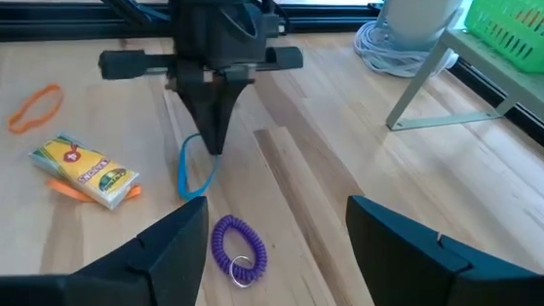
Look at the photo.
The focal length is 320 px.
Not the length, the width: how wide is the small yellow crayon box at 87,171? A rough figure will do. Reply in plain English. To fit around the small yellow crayon box at 87,171, the fingers should spread 4 centimeters.
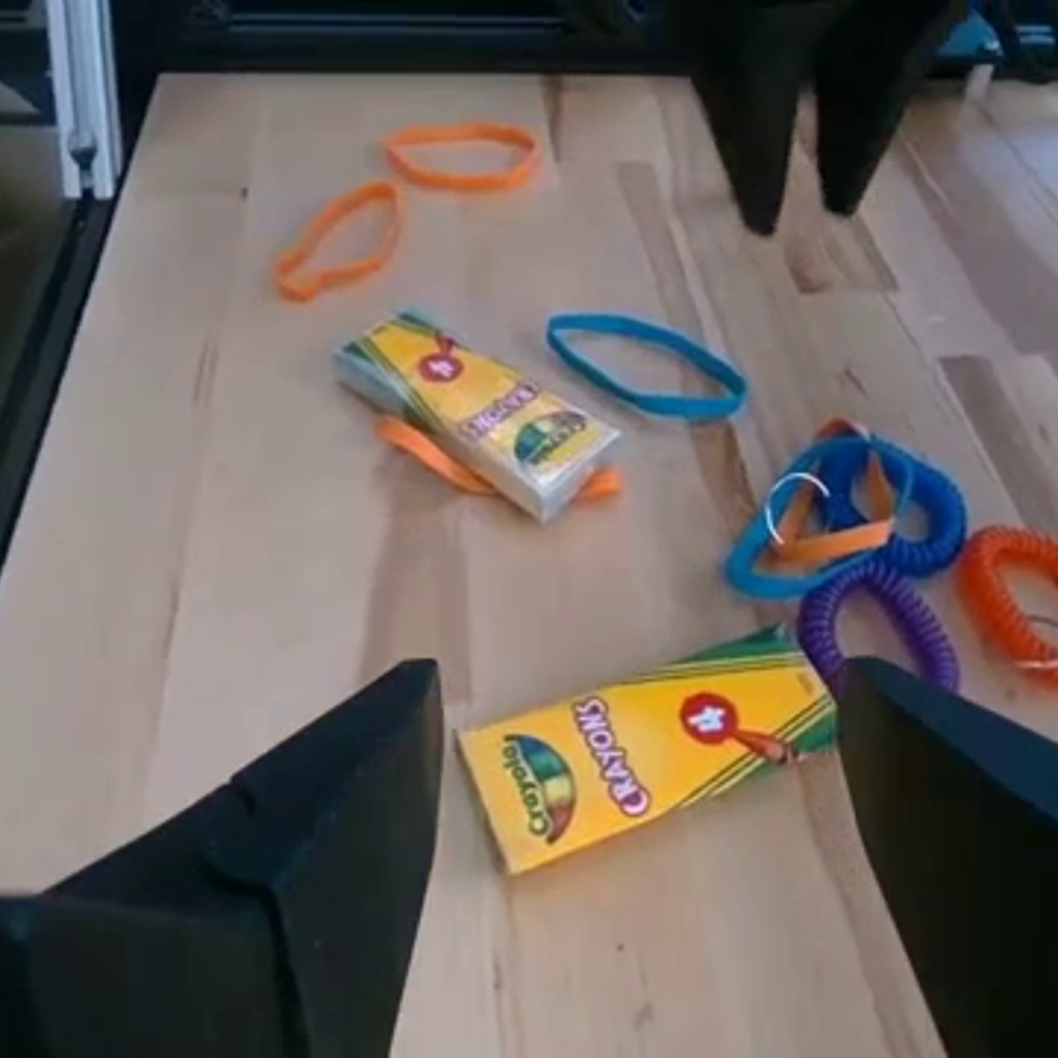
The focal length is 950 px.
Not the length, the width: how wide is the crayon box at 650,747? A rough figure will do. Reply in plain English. To fit around the crayon box at 650,747, the fingers should spread 3 centimeters.
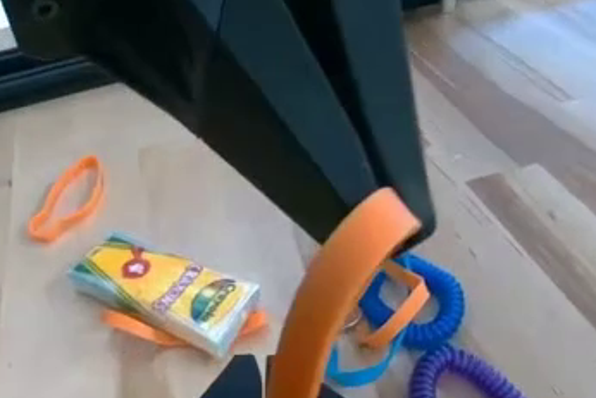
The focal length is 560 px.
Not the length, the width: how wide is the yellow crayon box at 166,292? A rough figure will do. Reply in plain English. To fit around the yellow crayon box at 166,292, the fingers should spread 4 centimeters.
